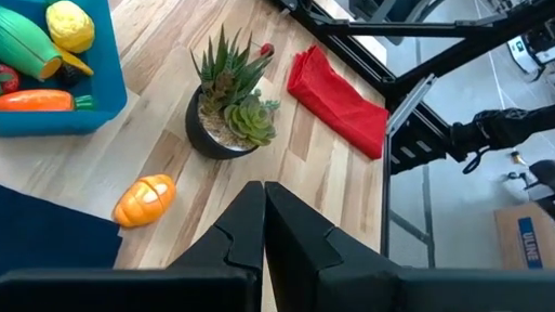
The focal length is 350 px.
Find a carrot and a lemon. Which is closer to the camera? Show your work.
Carrot: at (35, 101), depth ≈ 31.9 cm
Lemon: at (69, 24), depth ≈ 36.2 cm
Compare the depths: 31.9 < 36.2
Closer to the camera: carrot
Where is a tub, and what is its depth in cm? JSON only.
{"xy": [109, 77], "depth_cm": 36.4}
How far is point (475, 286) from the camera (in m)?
0.035
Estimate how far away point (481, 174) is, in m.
3.296
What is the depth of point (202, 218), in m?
0.415
